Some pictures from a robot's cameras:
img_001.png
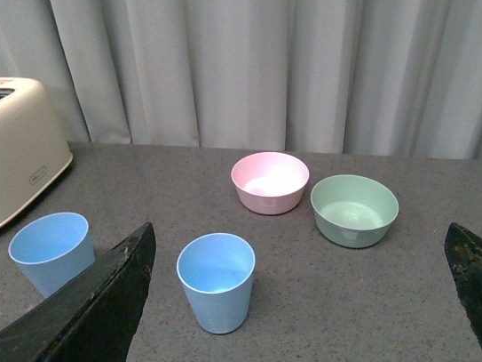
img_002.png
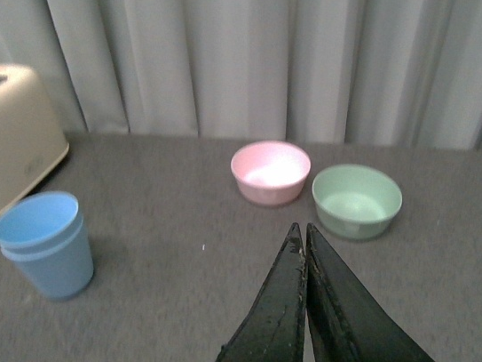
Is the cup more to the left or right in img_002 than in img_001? Left.
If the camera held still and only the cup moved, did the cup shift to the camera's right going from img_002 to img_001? Yes.
